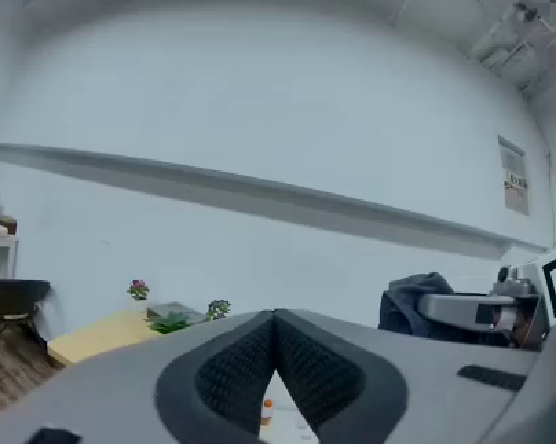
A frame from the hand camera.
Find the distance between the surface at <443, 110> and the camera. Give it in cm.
approx. 105cm
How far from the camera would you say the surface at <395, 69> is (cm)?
approx. 106cm
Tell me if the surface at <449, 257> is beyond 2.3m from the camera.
no
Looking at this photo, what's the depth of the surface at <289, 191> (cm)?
approx. 108cm
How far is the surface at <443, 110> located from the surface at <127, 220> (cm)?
approx. 211cm
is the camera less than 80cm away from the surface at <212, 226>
no
